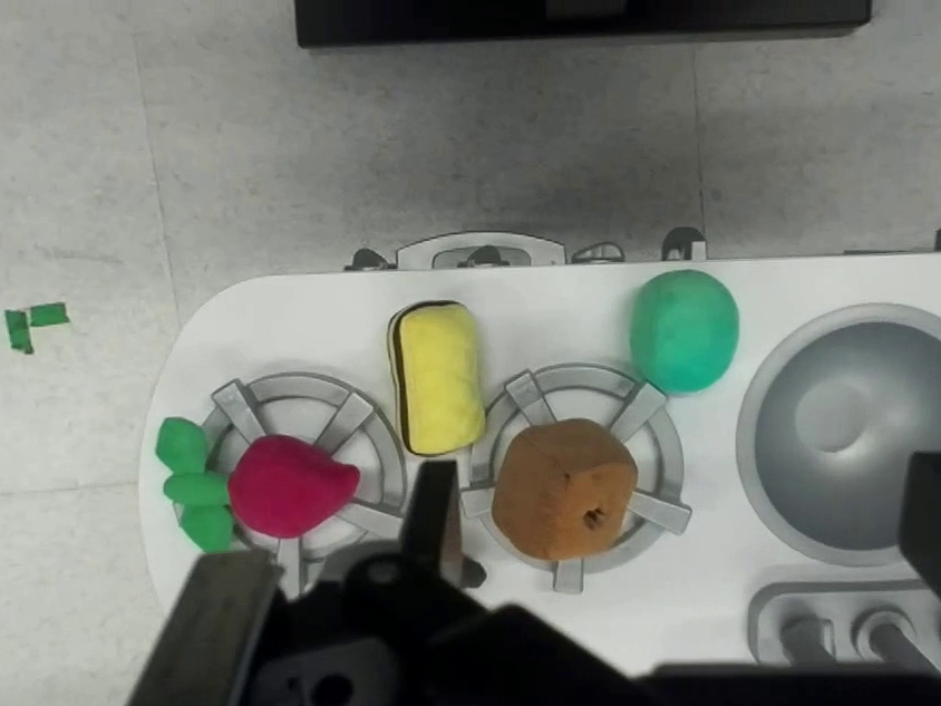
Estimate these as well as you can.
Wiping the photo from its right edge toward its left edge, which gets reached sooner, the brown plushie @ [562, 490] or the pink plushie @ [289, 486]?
the brown plushie

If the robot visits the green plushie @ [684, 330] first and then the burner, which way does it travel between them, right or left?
left

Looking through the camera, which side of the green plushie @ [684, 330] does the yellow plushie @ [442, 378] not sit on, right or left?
right

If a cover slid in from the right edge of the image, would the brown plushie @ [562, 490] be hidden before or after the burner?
before

